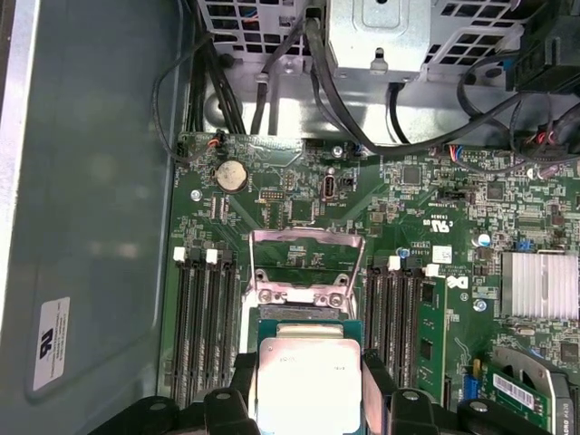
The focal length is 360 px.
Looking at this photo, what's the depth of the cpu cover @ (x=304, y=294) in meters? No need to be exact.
It's roughly 0.23 m from the lens.
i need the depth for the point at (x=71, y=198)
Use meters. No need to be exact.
0.13 m or so.
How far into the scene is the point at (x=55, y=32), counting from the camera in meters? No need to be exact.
Somewhere near 0.11 m.
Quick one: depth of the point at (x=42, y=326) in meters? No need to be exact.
0.12 m or so.
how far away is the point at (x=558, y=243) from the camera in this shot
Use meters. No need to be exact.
Somewhere near 0.24 m.
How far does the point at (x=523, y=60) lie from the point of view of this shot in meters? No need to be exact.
Looks like 0.19 m.
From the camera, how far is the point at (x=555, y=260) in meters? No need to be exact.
Approximately 0.23 m.
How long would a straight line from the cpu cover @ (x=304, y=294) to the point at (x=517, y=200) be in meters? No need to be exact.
Just about 0.16 m.
